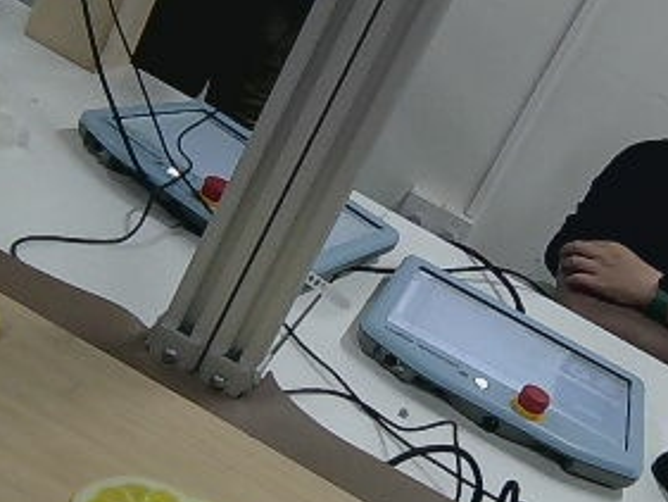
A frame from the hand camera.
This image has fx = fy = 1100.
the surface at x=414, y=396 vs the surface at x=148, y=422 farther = surface at x=414, y=396
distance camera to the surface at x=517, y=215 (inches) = 101.3
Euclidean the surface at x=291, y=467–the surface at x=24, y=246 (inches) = 16.2
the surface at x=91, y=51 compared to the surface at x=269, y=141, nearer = surface at x=269, y=141
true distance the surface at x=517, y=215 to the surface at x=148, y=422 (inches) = 80.8
